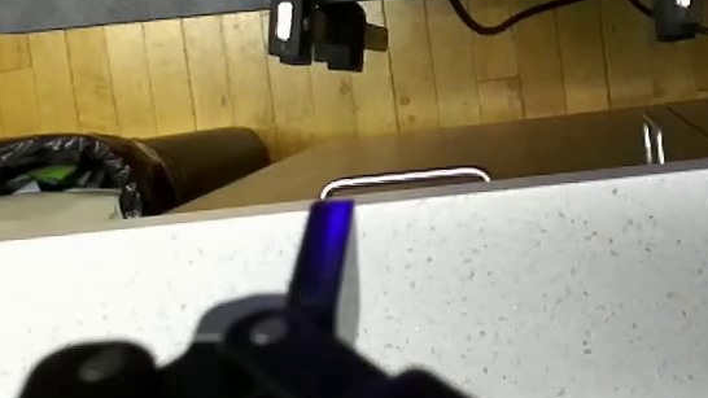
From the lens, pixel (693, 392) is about 43.4 cm away.
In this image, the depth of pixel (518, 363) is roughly 44.8 cm.
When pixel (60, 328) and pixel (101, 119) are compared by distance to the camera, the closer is pixel (60, 328).
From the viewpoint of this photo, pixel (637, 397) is 43.9 cm away.
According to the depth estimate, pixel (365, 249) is 45.4 cm from the camera.
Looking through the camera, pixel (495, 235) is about 44.2 cm away.
